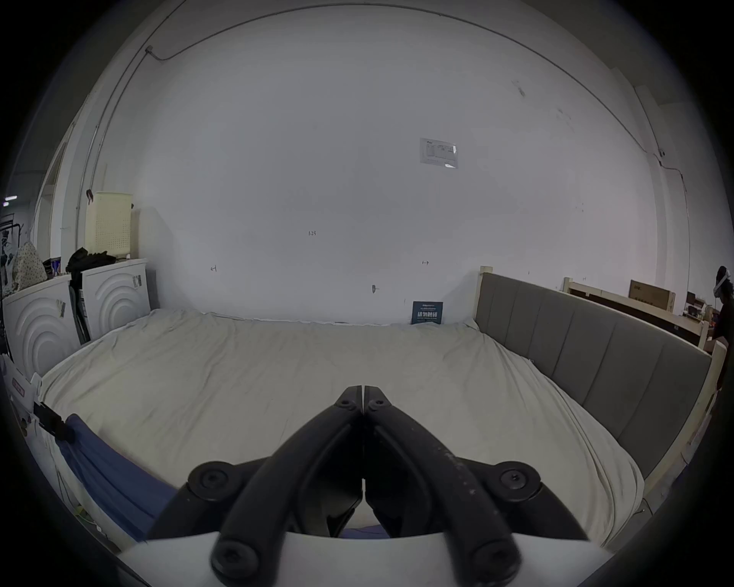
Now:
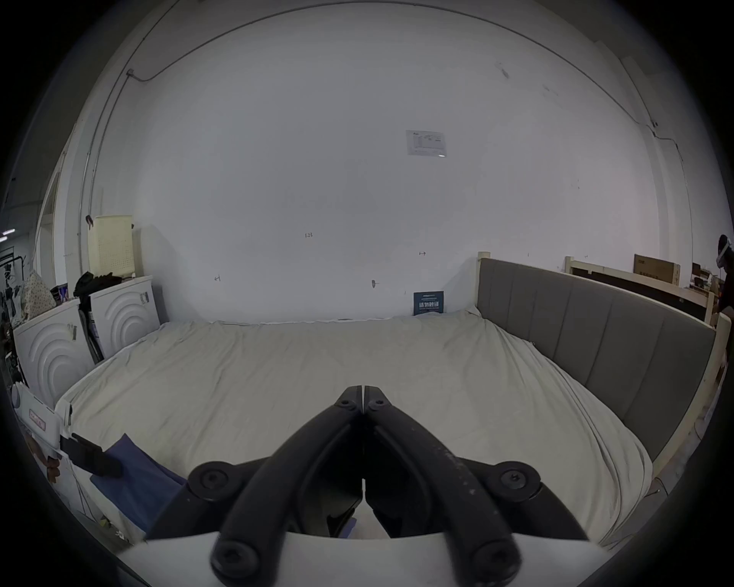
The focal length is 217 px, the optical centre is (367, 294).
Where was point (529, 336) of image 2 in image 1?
[528, 354]
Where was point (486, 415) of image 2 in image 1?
[486, 429]
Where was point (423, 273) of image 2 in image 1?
[424, 282]
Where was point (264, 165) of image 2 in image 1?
[274, 158]
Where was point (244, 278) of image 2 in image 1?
[242, 271]
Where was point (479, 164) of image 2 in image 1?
[489, 179]
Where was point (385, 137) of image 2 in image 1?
[399, 143]
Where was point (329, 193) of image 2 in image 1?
[337, 193]
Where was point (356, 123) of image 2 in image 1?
[371, 125]
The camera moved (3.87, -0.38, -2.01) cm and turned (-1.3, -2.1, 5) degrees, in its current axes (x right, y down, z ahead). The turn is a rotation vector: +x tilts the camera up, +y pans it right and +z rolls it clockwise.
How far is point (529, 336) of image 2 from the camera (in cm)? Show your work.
In image 1: (528, 354)
Lens distortion: too large to triangulate
Estimated depth ≈ 63.7 cm
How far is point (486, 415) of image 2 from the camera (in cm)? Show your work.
In image 1: (486, 429)
Lens distortion: too large to triangulate
Estimated depth ≈ 41.0 cm
